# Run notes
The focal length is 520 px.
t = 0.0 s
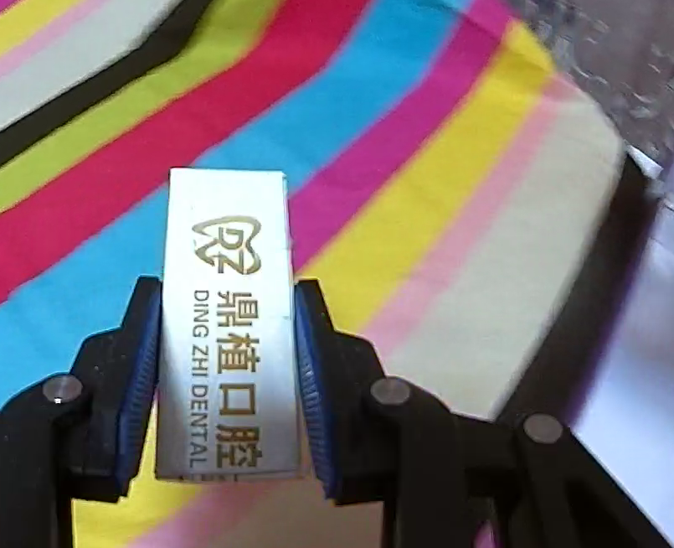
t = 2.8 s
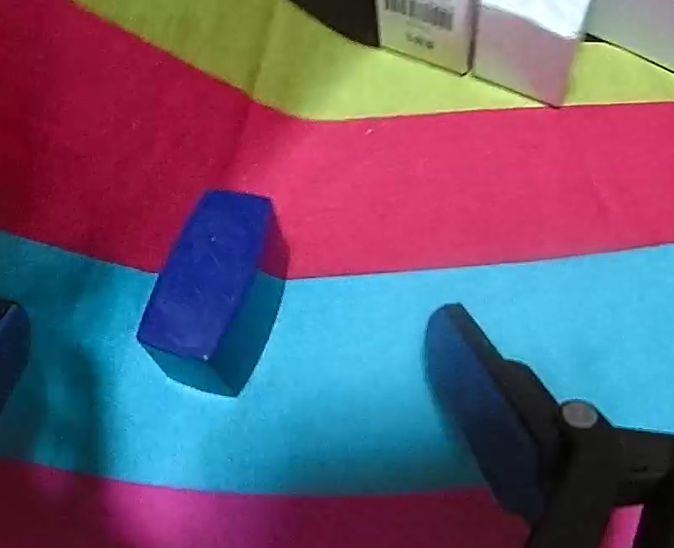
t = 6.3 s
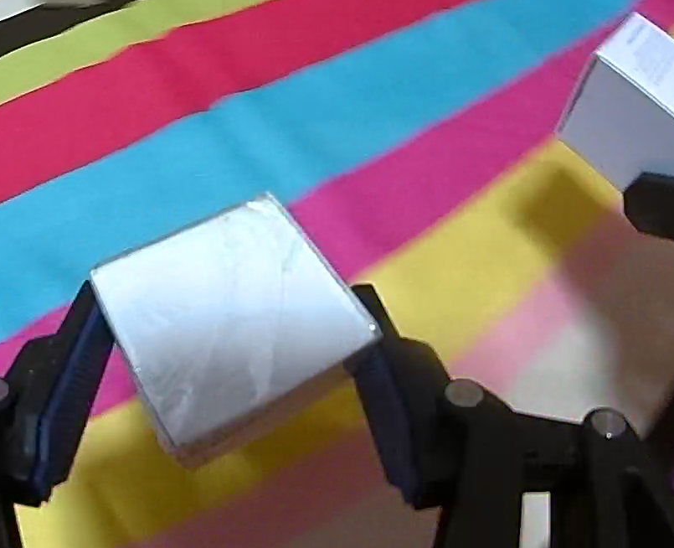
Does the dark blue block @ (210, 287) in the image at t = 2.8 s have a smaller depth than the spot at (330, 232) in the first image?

Yes

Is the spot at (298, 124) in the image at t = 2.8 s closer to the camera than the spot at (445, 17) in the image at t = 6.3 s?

Yes

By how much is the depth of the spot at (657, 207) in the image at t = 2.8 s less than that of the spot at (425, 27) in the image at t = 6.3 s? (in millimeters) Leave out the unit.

126

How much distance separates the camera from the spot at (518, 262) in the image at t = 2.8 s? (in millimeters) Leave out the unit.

138

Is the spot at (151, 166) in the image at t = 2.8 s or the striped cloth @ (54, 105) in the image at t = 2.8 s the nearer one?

striped cloth @ (54, 105) in the image at t = 2.8 s

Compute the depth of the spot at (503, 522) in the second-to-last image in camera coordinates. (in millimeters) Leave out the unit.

108

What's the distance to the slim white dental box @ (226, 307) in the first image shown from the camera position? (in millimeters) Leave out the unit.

112

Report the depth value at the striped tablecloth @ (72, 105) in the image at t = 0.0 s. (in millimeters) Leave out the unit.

329

